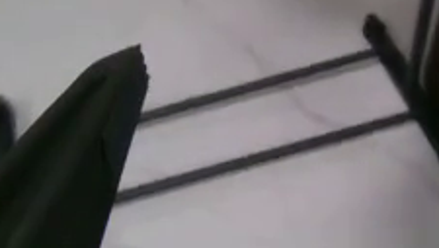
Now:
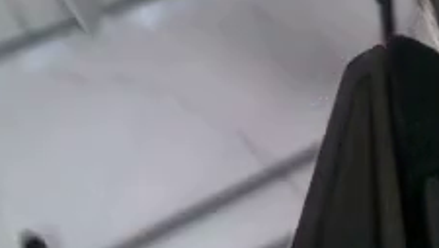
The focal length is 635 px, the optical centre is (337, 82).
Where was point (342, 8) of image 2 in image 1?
out of view
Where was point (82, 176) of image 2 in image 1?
[65, 55]
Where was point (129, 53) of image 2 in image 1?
out of view
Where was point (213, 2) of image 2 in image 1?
out of view
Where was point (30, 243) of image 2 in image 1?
out of view
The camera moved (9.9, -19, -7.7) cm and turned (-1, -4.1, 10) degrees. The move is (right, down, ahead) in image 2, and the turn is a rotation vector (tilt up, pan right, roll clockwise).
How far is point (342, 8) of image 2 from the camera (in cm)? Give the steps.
In image 1: out of view, so can't triangulate
Depth by eye ≈ 163.4 cm
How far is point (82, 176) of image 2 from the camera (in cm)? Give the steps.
In image 1: (65, 55)
Lens distortion: small
Without the rotation = (65, 55) rotated by (1, 4.1, -10) degrees = (116, 87)
Shift in y = 87 − 176 = -89 px
Pixels from centre = 87 − 82 = 5 px
Depth = (focal length × move down − pixels from centre × move ahead) / shift = (635 × (-19) − 5 × (-7.7)) / (-89) = (-12065 − (-38.5)) / (-89) = -12026.5 / (-89) = 135.1 cm
